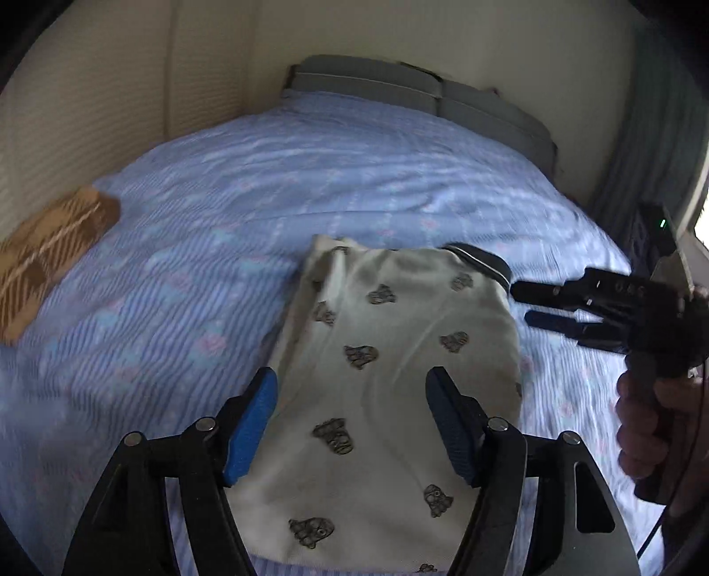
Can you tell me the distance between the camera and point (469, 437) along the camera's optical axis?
0.068 metres

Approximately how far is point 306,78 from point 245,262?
66.71 inches

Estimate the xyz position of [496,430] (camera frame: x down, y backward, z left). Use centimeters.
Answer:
(3.9, -6.7, -4.5)

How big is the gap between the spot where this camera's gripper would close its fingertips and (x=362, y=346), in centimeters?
5.0

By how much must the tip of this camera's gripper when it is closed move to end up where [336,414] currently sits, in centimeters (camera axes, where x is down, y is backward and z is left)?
(3.0, -1.7, 0.8)

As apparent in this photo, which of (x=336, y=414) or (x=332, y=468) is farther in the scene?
(x=336, y=414)

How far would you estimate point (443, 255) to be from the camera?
216 mm

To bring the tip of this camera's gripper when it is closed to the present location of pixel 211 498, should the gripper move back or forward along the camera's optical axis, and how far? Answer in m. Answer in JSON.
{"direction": "back", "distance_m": 0.087}

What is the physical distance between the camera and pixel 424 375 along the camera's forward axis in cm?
17.0

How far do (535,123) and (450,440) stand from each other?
2.110m

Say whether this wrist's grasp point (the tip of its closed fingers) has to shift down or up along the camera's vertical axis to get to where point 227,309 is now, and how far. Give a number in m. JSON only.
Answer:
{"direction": "up", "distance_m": 0.029}

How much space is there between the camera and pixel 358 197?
1.138 ft

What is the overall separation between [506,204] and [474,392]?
0.489m

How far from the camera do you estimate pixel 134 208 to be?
0.274m

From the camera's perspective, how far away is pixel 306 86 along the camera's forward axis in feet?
4.111

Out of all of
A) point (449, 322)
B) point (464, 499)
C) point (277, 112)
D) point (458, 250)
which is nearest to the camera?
point (464, 499)

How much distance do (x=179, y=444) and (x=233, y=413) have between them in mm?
23

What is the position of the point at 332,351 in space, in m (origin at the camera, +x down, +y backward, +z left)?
(0.032, -0.174, 0.011)

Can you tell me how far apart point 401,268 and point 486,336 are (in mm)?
85

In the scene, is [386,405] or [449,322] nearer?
[386,405]

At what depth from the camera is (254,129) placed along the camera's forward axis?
635 millimetres

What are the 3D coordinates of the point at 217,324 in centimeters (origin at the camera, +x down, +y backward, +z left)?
(1.7, -18.2, 9.7)

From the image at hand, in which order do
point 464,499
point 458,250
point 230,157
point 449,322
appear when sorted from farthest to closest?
point 230,157
point 458,250
point 449,322
point 464,499

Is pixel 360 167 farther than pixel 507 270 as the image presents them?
Yes

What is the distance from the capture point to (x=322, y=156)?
0.460 meters

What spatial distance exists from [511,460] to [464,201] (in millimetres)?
453

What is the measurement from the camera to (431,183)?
1.476ft
